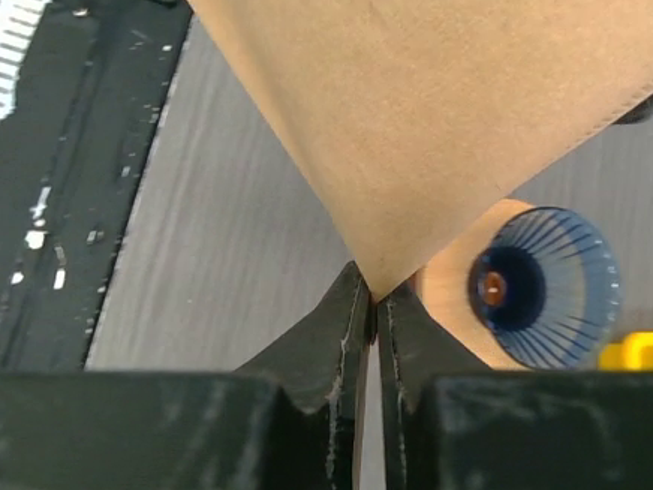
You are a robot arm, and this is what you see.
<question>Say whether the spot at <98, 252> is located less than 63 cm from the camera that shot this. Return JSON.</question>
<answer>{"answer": true}</answer>
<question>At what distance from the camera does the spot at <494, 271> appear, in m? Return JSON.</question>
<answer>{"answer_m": 0.400}</answer>
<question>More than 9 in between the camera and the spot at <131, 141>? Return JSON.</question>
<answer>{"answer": true}</answer>
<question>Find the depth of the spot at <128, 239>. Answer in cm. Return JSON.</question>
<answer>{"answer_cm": 46.1}</answer>
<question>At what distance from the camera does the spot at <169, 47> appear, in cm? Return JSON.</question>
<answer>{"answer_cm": 47.6}</answer>
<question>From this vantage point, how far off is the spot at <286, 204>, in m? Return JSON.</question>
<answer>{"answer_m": 0.491}</answer>
